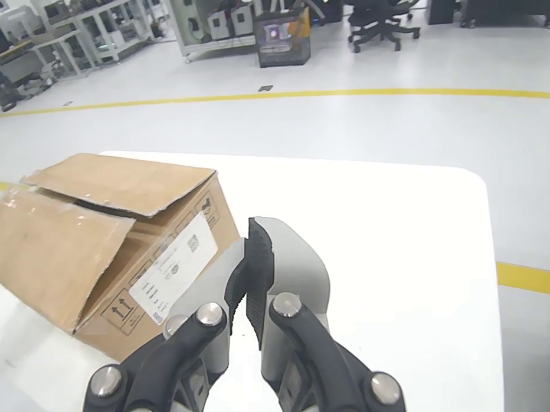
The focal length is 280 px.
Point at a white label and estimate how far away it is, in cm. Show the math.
Position in the image: (182, 262)
Edges: (143, 308), (211, 231)
Span in pixels = sqrt((211 - 143)^2 + (308 - 231)^2) = 103 px
Real span: about 12.2 cm
Depth = focal length * real span / span in pixels = 280 * 12.2 / 103 = 33.2 cm
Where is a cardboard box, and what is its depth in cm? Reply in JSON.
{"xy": [108, 240], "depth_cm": 28.0}
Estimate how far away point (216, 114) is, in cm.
229.8
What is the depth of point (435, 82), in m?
1.936
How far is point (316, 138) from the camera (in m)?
1.767
